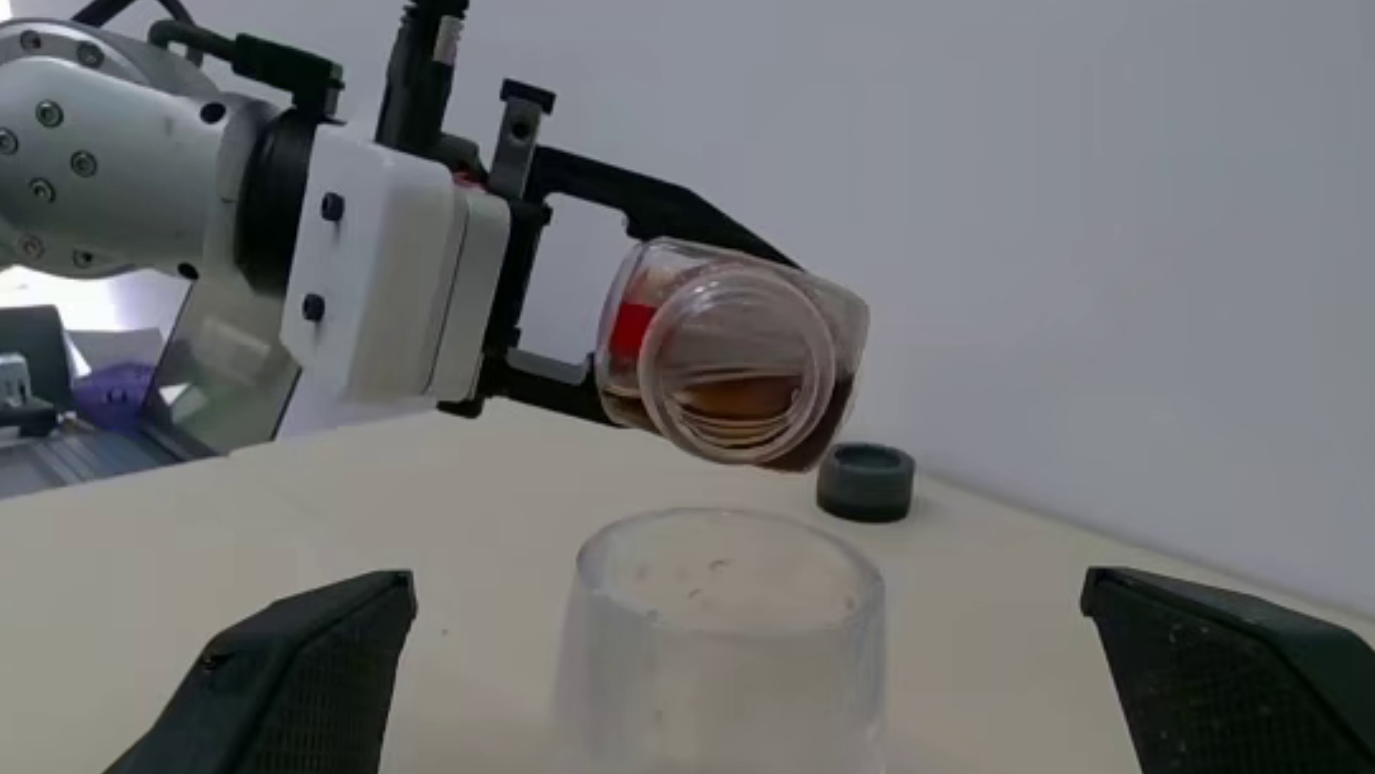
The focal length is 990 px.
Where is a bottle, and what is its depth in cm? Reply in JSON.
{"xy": [726, 354], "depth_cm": 21.3}
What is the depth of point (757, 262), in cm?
21.3
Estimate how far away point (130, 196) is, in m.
0.23
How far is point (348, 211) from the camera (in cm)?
19.1
